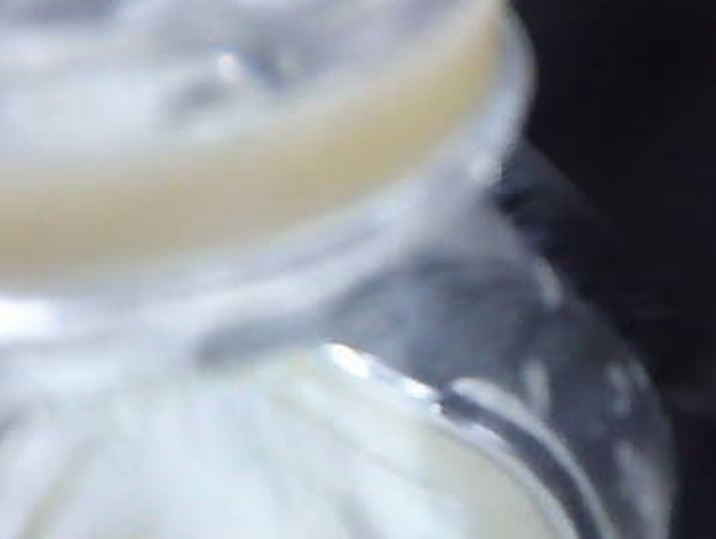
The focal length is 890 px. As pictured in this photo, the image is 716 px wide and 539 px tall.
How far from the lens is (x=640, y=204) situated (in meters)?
0.261

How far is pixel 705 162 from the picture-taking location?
245 millimetres

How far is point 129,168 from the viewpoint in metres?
0.175

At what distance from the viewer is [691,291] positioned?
25.8 cm

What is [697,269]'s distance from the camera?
0.255 m

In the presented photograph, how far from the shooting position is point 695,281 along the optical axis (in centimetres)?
25.6

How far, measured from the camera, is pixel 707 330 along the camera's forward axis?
0.258 metres
